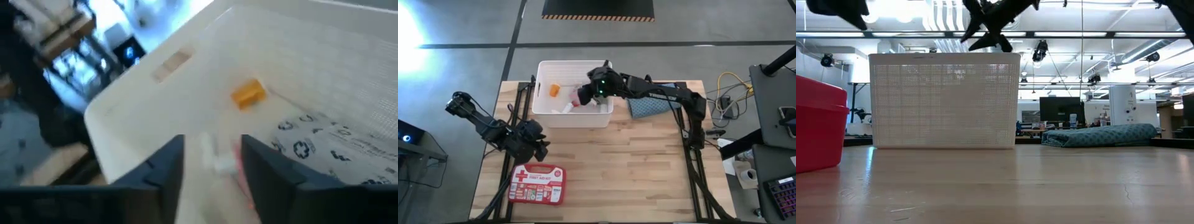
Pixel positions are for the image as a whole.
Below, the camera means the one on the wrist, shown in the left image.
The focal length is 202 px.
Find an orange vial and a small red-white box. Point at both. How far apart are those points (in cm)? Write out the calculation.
Orange vial: at (249, 93), depth ≈ 40.9 cm
Small red-white box: at (219, 160), depth ≈ 36.7 cm
Gap across the image ≈ 14.1 cm
Depth gap = 40.9 − 36.7 = 4.2 cm
Straight-line distance = √(gap across the image² + depth gap²) = √(14.1² + 4.2²) = 14.7 cm
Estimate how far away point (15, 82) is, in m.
0.371
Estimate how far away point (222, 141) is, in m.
0.390
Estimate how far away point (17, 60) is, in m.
0.364
